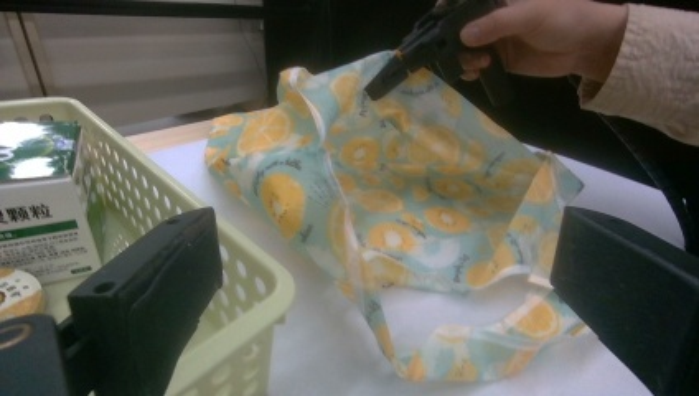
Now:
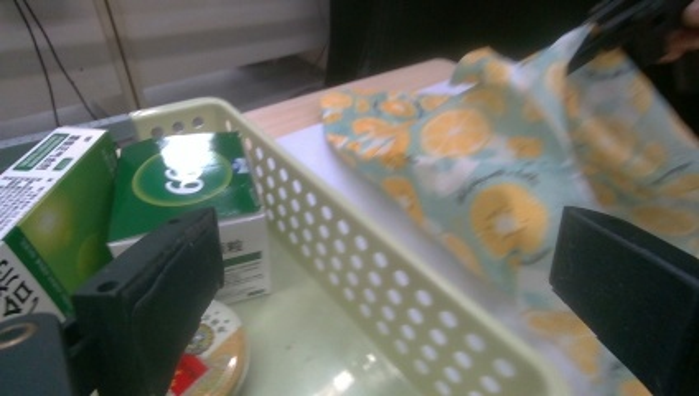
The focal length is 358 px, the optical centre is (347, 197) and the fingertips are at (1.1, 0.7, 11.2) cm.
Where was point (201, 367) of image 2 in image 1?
out of view
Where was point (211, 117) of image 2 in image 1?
[63, 115]
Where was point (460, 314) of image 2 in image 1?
[233, 246]
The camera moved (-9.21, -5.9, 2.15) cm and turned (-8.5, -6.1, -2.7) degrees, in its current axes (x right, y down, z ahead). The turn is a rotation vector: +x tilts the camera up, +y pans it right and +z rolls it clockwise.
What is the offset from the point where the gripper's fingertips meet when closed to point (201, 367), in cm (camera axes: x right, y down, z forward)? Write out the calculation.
Match in image 1: out of view, so can't triangulate
Depth by eye: about 18.2 cm
Right of the camera = (x - centre x) * depth / focal length = (201 - 347) * 18.2 / 358 = -7.4 cm
Down from the camera = (y - centre y) * depth / focal length = (367 - 197) * 18.2 / 358 = 8.6 cm
From the fingertips = (right, down, depth) - fingertips = (-7.4, 8.6, 18.2) - (1.1, 0.7, 11.2) = (-8.5, 7.9, 7.0) cm
Would closing now pinch that exact spot? no
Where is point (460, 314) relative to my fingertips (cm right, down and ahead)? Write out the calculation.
Match in image 1: (233, 246)
Lens distortion: small
Without the rotation = (233, 246) rotated by (8.5, 6.1, 2.7) degrees = (274, 188)
Disparity in x = 274 - 460 = -186 px
Pixels from centre = 274 - 347 = -73 px
Depth = (focal length * move right - pixels from centre * move ahead) / disparity = (358 * (-9.21) - (-73) * 2.15) / (-186) = (-3297.18 - (-156.95)) / (-186) = -3140.23 / (-186) = 16.9 cm
Right of the camera = (x - centre x) * depth / focal length = (460 - 347) * 16.9 / 358 = 5.3 cm
Down from the camera = (y - centre y) * depth / focal length = (314 - 197) * 16.9 / 358 = 5.5 cm
From the fingertips = (right, down, depth) - fingertips = (5.3, 5.5, 16.9) - (1.1, 0.7, 11.2) = (4.2, 4.8, 5.7) cm
Would closing now pinch that exact spot? no
